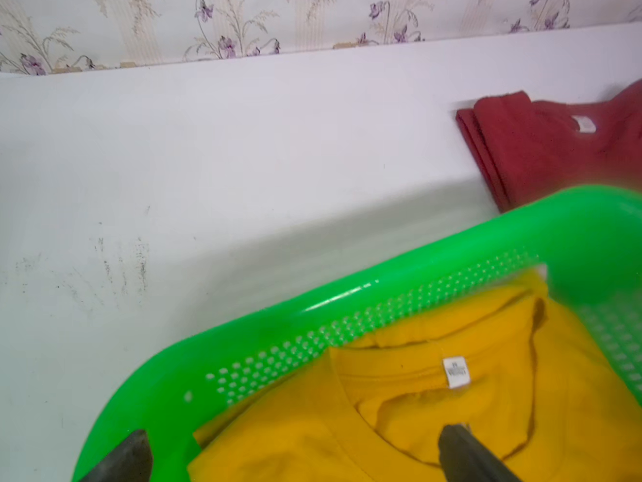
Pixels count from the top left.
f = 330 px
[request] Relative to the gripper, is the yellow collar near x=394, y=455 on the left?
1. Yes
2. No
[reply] 2. No
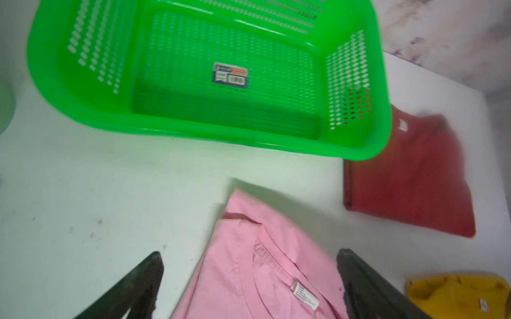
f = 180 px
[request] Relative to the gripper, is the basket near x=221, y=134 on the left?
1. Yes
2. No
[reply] 1. Yes
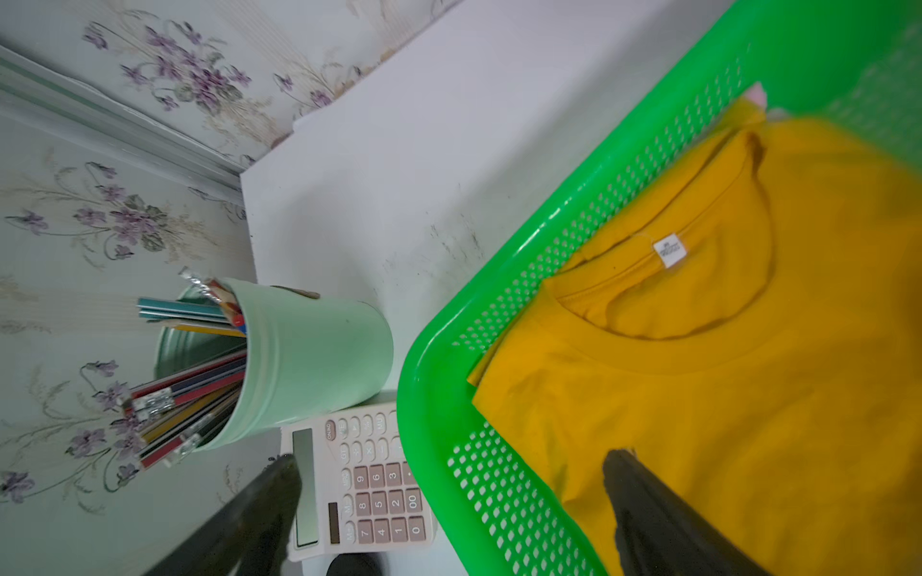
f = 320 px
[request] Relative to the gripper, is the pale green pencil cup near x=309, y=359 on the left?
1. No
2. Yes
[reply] 2. Yes
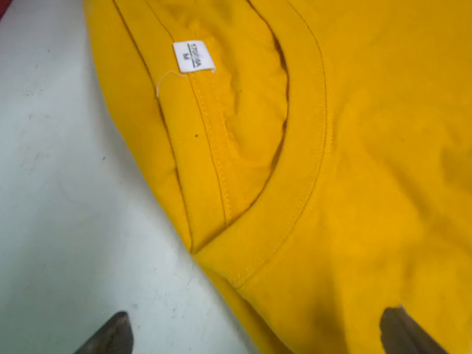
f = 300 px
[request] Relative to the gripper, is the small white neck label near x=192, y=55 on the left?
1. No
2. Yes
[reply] 2. Yes
